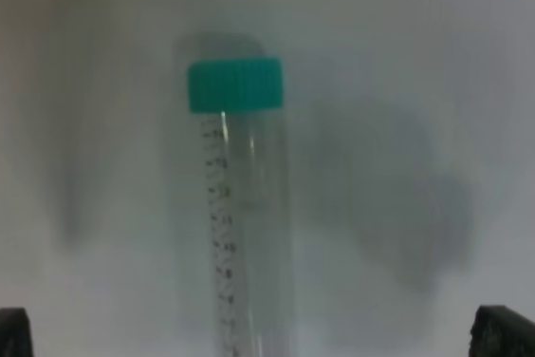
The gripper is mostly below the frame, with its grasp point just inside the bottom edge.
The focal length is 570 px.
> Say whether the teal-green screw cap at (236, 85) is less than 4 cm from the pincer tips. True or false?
False
